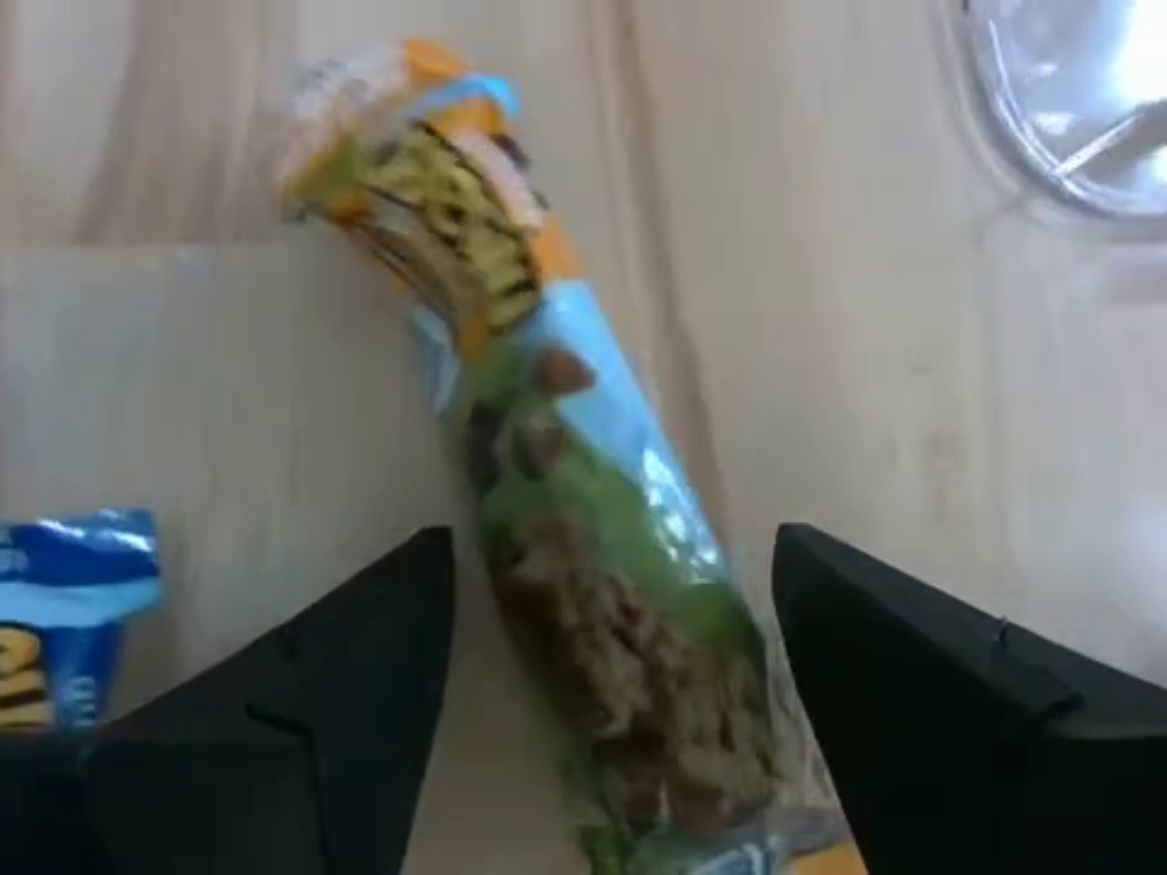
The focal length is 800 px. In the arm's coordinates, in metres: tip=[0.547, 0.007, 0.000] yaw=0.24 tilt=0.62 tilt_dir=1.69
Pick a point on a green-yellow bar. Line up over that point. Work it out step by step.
Green-yellow bar: pixel (574, 521)
Where the gripper would land: (633, 568)
Error right in the picture ≈ -0.010 m
Error up in the picture ≈ 0.005 m
Picture right, in the arm's axes = (cos(yaw), sin(yaw)) = (cos(0.24), sin(0.24)) = (0.971, 0.238)
Picture up, in the arm's axes = (-sin(yaw), cos(yaw)) = (-0.238, 0.971)
Move = error right * picture right + error up * picture up = -0.010 * (0.971, 0.238) + 0.005 * (-0.238, 0.971) = (-0.011, 0.002) m
Target = tip + move = (0.547, 0.007) + (-0.011, 0.002) = (0.536, 0.009) m
Distance to move = sqrt((-0.011)^2 + 0.002^2) = 0.011 m
Already lined up (within 0.02 m)? 0.011 < 0.02, so yes
